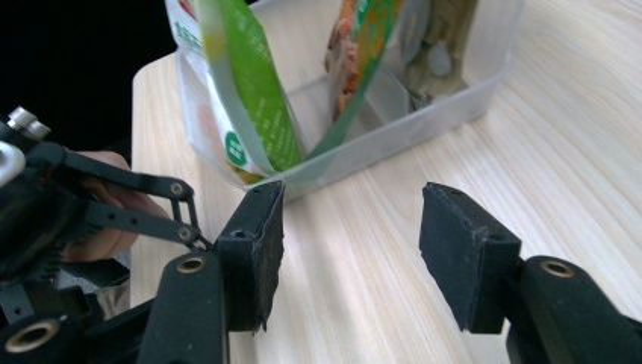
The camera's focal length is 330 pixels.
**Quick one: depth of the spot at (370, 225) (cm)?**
around 25.3 centimeters

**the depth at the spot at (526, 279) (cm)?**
around 6.6 centimeters

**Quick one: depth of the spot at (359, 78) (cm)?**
around 18.9 centimeters

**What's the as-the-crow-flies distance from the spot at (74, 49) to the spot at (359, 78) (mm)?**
around 933 millimeters

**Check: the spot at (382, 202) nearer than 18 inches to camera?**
yes

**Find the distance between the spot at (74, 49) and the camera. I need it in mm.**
around 815 millimeters

